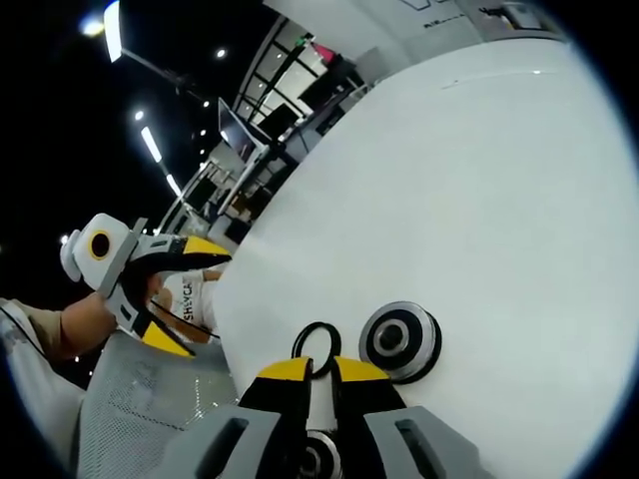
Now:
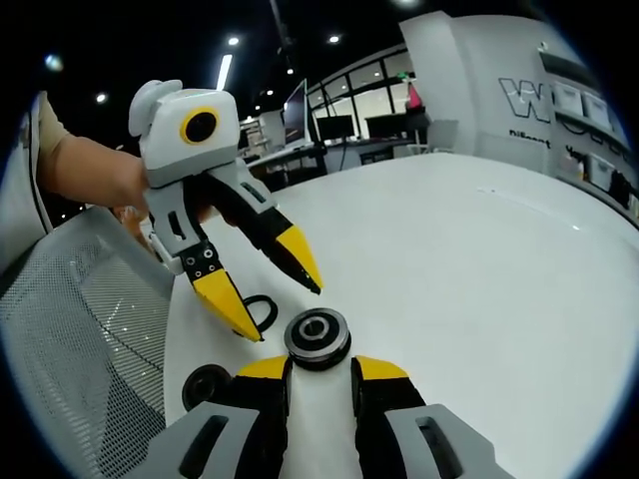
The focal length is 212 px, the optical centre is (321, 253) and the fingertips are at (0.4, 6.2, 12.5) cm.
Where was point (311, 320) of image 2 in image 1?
[382, 329]
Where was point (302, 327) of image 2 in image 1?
[376, 343]
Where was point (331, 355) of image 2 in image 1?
[427, 361]
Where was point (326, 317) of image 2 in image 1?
[399, 316]
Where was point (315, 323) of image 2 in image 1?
[388, 331]
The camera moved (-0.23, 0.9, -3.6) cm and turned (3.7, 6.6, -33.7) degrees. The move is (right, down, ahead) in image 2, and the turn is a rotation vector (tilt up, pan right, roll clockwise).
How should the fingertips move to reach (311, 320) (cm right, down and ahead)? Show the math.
In image 1: (382, 329)
Lens distortion: too large to triangulate
Estimated depth ≈ 13.6 cm
Right of the camera ≈ -0.7 cm
Down from the camera ≈ 4.5 cm
From the fingertips = (right, down, depth) - fingertips = (-0.7, 4.5, 13.6) - (0.4, 6.2, 12.5) = (-1.1, -1.7, 1.1) cm
If I closed now, would that point be between the fingertips? maybe
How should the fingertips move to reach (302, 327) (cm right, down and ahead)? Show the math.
In image 1: (376, 343)
Lens distortion: too large to triangulate
Estimated depth ≈ 13.2 cm
Right of the camera ≈ -1.3 cm
Down from the camera ≈ 4.8 cm
From the fingertips = (right, down, depth) - fingertips = (-1.3, 4.8, 13.2) - (0.4, 6.2, 12.5) = (-1.7, -1.4, 0.7) cm
If I closed now, would that point be between the fingertips? maybe
